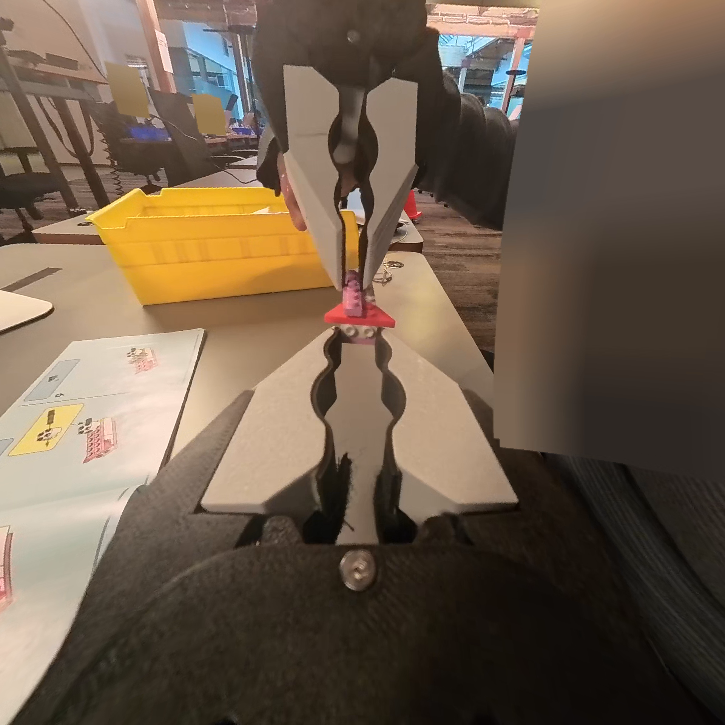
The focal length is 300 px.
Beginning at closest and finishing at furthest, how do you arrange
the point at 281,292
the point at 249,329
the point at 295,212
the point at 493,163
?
the point at 295,212 < the point at 493,163 < the point at 249,329 < the point at 281,292

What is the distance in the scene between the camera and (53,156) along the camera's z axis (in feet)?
2.17

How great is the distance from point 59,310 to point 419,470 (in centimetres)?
47.7

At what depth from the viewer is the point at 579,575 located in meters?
0.05

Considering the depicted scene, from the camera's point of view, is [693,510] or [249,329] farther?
[249,329]

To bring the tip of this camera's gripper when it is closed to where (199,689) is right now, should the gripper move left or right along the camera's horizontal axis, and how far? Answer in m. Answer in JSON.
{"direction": "left", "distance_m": 0.021}

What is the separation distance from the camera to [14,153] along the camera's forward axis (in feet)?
7.03

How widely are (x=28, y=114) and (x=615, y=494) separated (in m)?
1.11

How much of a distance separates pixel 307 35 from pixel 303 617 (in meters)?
0.21

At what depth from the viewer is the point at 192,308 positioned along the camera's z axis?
1.226ft

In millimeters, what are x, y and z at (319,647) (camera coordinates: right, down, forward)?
(-6, 39, 42)

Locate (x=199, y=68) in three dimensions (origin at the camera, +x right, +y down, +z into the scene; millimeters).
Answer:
(-2612, -4707, 4864)

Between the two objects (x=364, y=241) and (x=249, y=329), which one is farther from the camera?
(x=249, y=329)

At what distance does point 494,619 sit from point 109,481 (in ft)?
0.74

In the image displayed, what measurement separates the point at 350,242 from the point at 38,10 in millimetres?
5250

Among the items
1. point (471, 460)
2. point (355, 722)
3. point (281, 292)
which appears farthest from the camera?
point (281, 292)

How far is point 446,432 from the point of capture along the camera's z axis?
0.08m

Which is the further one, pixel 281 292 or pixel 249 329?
pixel 281 292

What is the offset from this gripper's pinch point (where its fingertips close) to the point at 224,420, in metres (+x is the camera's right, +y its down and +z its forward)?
(-0.038, 0.031, -0.068)

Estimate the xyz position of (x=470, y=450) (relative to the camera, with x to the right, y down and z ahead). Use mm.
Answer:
(27, 22, 76)

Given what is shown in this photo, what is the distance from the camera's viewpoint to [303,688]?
3.9 centimetres

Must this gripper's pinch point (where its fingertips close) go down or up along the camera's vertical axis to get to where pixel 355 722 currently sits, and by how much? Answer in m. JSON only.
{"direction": "down", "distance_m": 0.059}

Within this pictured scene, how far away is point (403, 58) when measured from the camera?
0.15 m

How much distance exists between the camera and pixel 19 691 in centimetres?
11.2

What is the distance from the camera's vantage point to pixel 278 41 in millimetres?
139

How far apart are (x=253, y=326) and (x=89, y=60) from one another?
305.4 centimetres

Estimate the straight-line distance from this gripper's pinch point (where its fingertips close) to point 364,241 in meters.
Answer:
0.04
